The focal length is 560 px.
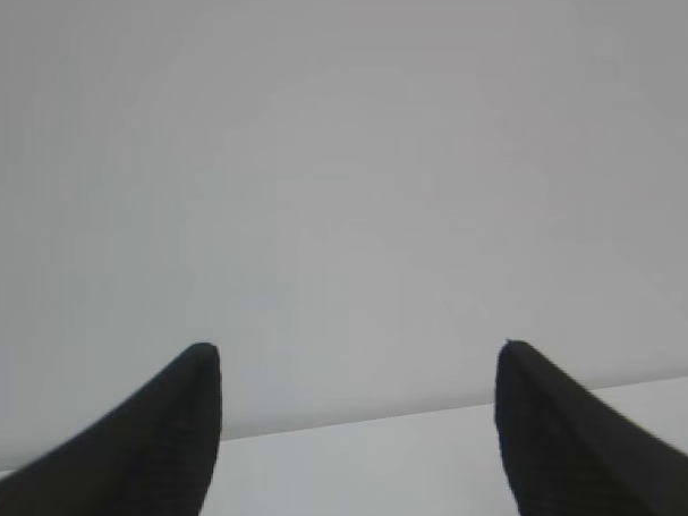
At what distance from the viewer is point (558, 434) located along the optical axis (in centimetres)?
8.9

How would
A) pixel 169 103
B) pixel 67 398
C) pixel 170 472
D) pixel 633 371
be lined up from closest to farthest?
pixel 170 472 < pixel 169 103 < pixel 67 398 < pixel 633 371

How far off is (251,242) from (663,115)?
1.491 ft

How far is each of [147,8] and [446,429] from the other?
1.759 ft

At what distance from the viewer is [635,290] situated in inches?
26.93

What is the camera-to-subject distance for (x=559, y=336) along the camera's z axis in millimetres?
695

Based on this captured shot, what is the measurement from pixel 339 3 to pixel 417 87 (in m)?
0.105

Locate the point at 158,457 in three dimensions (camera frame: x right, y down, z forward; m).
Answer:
(-0.028, 0.030, 0.086)

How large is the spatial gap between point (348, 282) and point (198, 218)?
173 millimetres

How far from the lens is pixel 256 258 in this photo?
0.572m

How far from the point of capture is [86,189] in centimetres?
50.8

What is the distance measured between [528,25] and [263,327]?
1.326 feet

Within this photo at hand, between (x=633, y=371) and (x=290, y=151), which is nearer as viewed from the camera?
(x=290, y=151)

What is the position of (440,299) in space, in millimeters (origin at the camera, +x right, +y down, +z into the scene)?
(110, 48, 639)

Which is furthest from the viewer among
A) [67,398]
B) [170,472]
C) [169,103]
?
[67,398]

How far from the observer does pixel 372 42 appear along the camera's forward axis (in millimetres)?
499

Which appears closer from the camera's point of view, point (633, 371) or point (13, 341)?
point (13, 341)

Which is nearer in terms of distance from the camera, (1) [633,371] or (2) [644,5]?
(2) [644,5]

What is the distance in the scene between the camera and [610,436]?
82 millimetres

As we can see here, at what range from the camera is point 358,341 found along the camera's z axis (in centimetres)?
64.5

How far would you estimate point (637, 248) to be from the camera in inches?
25.88

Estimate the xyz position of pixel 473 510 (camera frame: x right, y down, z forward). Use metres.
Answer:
(0.126, 0.246, 0.558)

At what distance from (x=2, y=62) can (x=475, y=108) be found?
0.416 meters
